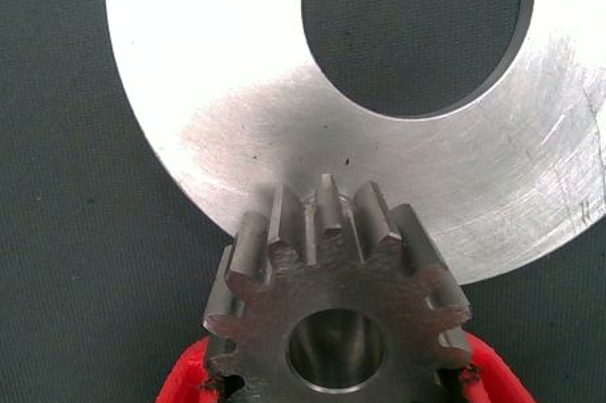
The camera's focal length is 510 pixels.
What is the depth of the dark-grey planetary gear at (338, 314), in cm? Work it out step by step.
Real span ≈ 3.6 cm
Opposite edges: (237, 376), (438, 254)
Span in pixels = sqrt((438 - 237)^2 + (376 - 254)^2) = 235 px
Depth = focal length * real span / span in pixels = 510 * 3.6 / 235 = 7.8 cm
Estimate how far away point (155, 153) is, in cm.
12.1
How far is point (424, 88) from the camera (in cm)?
12.1
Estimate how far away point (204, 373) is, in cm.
8.1
